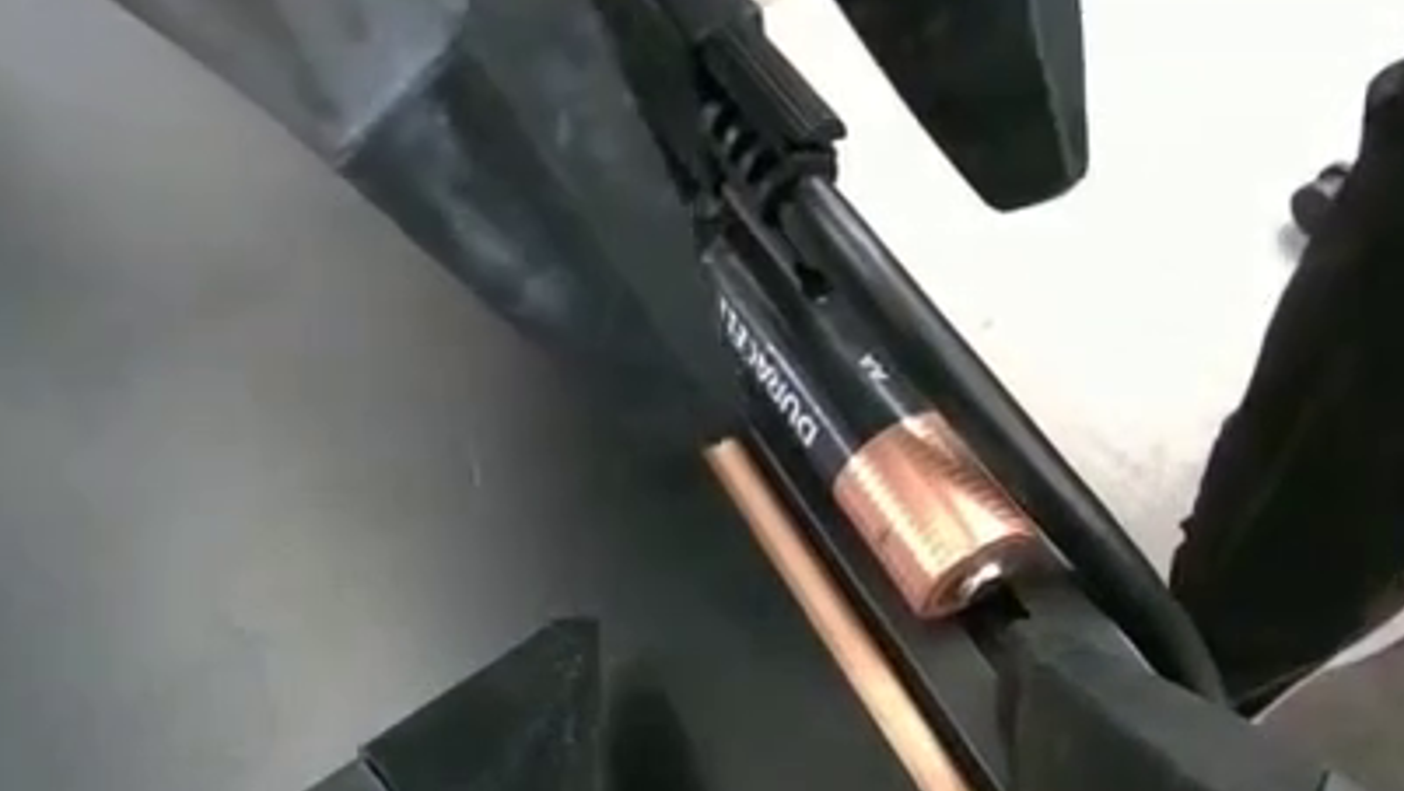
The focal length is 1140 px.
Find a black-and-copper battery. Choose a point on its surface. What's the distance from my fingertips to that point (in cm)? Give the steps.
Where the fingertips would meet: at (809, 685), depth: about 11.0 cm
Black-and-copper battery: at (947, 530), depth: about 10.8 cm
Forward = object depth - fingertip depth = 10.8 - 11.0 = -0.2 cm
Right of the fingertips: about 1.3 cm
Down from the fingertips: about -1.5 cm
Distance = sqrt(forward^2 + right^2 + down^2) = sqrt((-0.2)^2 + 1.3^2 + (-1.5)^2) = 2.0 cm
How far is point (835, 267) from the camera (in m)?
0.12
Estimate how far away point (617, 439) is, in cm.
15.3
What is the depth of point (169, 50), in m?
0.20
